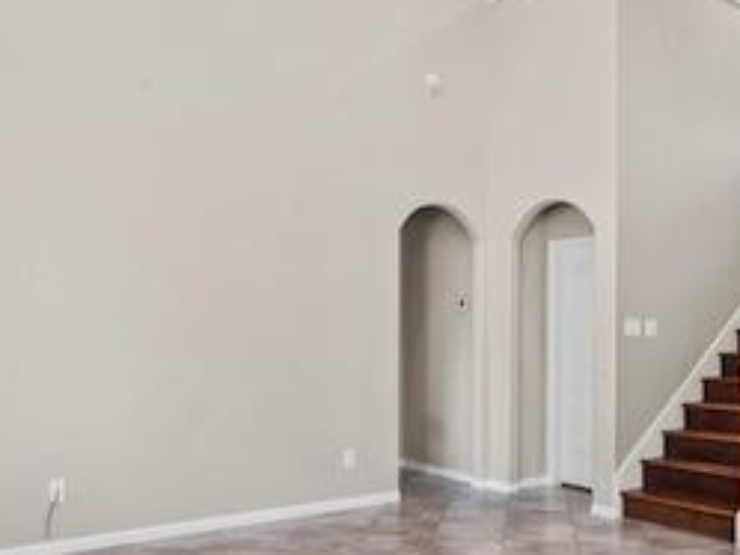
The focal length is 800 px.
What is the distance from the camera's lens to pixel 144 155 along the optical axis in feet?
16.2

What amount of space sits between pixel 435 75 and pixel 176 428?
10.5 ft

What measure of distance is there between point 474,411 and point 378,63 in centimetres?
281

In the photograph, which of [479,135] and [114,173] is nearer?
[114,173]

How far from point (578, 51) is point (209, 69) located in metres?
2.57

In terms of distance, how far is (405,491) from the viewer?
246 inches

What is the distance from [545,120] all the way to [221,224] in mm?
2536

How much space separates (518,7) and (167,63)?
279cm

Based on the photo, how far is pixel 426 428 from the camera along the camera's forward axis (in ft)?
23.4

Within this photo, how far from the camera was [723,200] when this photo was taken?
6121 mm

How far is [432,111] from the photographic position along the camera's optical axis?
6.15 m

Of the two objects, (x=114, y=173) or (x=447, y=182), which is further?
(x=447, y=182)

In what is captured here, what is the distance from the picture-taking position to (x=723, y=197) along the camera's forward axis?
6123 millimetres

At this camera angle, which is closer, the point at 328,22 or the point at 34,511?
the point at 34,511

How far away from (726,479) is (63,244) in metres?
4.24

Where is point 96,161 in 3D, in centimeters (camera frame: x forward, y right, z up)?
(480, -153, 65)

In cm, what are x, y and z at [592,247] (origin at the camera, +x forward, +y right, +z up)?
(614, 178, 22)

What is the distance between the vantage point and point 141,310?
16.0 feet

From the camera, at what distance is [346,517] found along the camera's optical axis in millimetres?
5363

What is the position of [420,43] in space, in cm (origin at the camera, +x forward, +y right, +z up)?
(611, 42, 175)

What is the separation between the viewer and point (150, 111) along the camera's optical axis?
4983mm
